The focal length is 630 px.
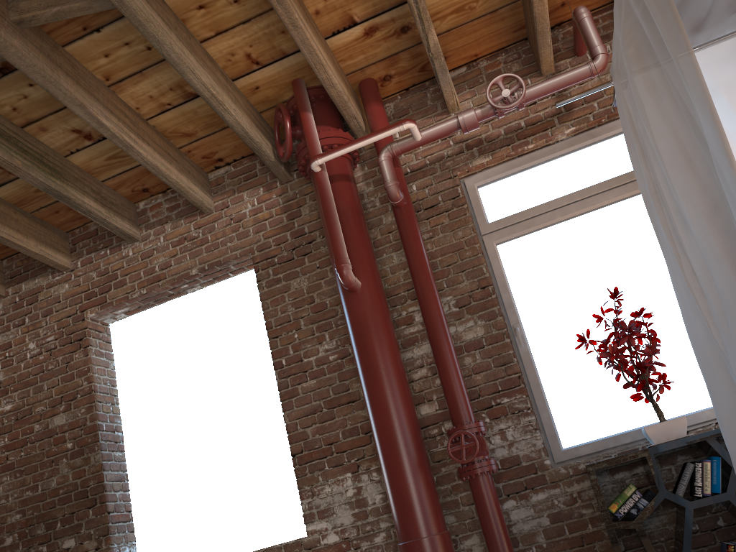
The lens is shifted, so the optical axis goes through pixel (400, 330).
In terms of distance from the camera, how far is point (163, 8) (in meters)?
3.03

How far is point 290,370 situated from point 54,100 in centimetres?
198

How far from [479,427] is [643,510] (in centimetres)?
84

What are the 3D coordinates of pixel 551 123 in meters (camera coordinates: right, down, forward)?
(0.89, -1.22, 3.73)

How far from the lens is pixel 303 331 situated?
388 centimetres

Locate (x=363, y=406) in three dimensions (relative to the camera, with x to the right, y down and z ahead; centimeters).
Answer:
(-21, 44, 366)

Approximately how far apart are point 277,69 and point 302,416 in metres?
2.02

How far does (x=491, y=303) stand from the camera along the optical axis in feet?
11.8

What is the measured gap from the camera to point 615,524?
288 centimetres

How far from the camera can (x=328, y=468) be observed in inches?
143

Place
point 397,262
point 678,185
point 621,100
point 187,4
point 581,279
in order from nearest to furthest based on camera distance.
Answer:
point 678,185 < point 621,100 < point 187,4 < point 581,279 < point 397,262

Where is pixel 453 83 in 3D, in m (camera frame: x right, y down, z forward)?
(0.33, -1.55, 3.98)

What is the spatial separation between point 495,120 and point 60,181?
2624 mm

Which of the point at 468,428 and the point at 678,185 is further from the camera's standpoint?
the point at 468,428

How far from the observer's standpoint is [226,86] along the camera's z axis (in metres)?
3.52

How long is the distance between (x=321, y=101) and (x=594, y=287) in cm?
197

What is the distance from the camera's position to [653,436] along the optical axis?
295cm

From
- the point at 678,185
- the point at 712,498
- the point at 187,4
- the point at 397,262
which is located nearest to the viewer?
the point at 678,185

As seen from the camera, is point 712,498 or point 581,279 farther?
point 581,279

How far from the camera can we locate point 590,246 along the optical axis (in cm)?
359

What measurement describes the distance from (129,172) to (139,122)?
1.88ft

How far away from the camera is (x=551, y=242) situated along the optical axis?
366cm
